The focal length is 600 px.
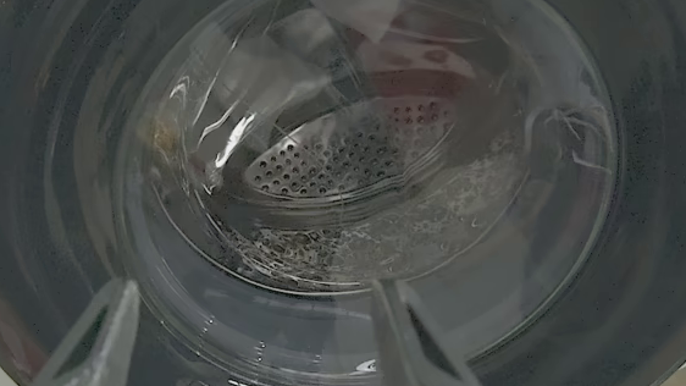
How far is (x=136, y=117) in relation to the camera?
0.320 meters

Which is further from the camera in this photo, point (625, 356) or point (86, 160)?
point (625, 356)

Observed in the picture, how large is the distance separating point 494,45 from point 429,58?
35mm

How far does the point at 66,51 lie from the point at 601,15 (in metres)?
0.251

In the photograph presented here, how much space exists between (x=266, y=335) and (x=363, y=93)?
0.188m

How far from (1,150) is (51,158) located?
0.025m

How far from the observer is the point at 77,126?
0.302 m

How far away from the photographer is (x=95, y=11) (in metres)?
0.272

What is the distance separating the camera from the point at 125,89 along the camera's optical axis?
0.304 meters

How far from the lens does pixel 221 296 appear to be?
41.9 centimetres

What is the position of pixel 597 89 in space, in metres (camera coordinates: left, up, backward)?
(-0.130, 0.052, -0.337)

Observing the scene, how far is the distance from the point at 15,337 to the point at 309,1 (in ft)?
0.854

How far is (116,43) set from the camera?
0.286 meters

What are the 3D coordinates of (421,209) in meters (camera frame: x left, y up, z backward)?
(-0.053, -0.012, -0.423)

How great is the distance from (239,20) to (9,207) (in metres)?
0.158

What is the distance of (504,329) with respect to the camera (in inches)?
17.21

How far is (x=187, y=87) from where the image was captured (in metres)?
0.329

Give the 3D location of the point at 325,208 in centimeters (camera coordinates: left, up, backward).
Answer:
(1.2, -1.1, -41.5)

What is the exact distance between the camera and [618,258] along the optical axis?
39.1cm
